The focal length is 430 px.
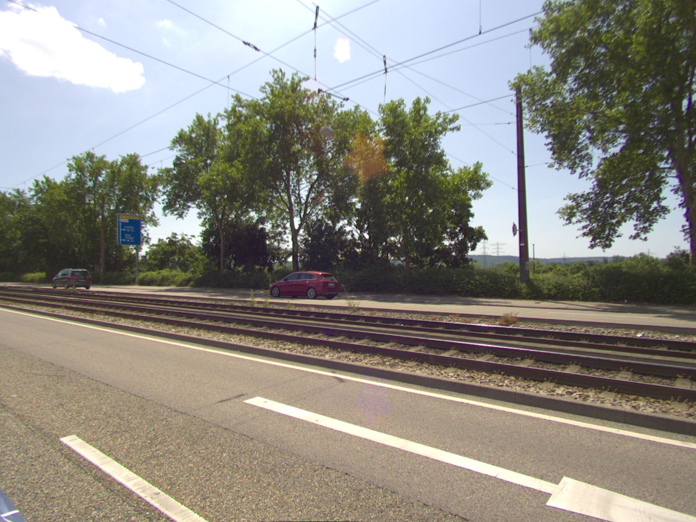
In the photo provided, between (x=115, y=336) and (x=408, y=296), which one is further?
(x=408, y=296)

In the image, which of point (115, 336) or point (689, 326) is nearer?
point (115, 336)

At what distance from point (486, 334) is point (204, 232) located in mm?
40195

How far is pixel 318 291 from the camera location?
23070mm

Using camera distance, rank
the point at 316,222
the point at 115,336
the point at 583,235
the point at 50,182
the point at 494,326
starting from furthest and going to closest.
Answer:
the point at 50,182, the point at 316,222, the point at 583,235, the point at 494,326, the point at 115,336

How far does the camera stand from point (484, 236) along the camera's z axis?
1489 inches

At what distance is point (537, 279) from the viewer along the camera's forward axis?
24.1 meters

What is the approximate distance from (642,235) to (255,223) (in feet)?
95.0

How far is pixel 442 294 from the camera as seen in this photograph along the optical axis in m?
26.1

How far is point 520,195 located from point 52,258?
6740 cm

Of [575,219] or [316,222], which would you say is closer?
[575,219]

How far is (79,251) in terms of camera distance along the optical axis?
60.7 m

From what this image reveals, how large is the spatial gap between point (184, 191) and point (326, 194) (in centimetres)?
1490

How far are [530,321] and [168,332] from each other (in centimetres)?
924

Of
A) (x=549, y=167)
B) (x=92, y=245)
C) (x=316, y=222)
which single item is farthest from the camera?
(x=92, y=245)

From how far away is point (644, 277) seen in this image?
21.2 metres

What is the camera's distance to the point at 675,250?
21.8 m

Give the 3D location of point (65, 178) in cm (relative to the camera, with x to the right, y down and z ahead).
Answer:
(-3834, -1085, 5643)

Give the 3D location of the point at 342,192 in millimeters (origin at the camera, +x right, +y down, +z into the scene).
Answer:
(-475, -4902, 32010)

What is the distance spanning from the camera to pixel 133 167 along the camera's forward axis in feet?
182

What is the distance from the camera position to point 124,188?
55.5 metres

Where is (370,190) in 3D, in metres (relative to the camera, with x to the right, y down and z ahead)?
(1.36, -4.25, 26.91)

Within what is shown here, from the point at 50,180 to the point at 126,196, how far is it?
8817 mm
